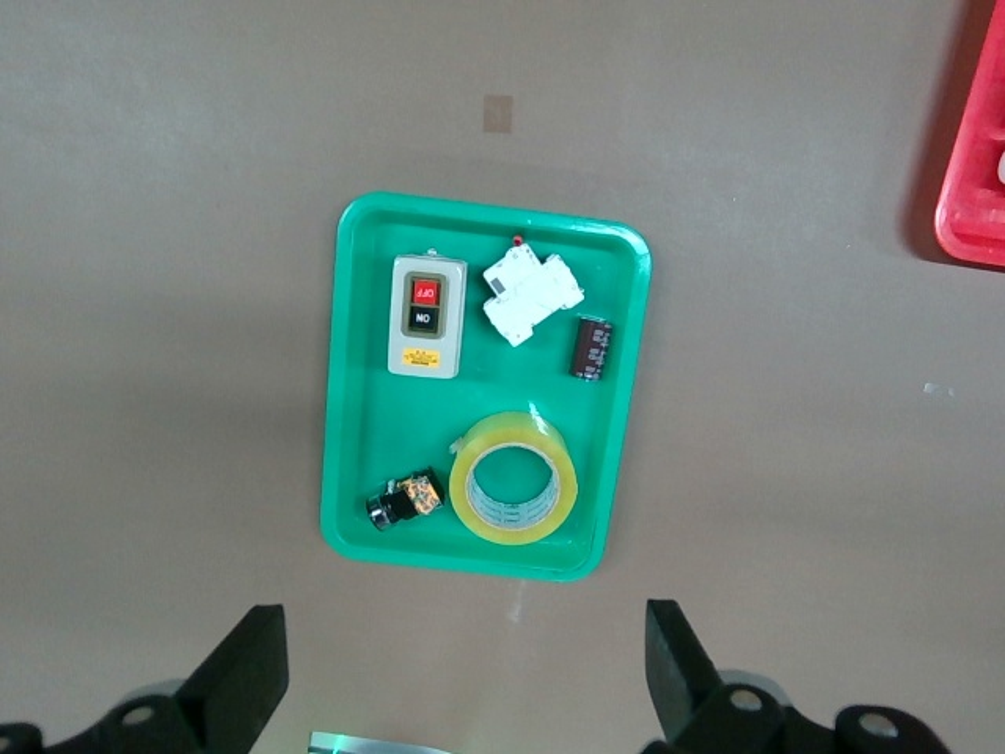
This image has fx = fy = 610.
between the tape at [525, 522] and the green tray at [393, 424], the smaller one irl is the tape.
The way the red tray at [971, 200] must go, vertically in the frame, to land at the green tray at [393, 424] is down.
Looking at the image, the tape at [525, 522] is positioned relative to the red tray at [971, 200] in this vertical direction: down.
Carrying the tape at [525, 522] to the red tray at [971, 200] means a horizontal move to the right in the frame.
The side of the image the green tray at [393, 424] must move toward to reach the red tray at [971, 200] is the right.
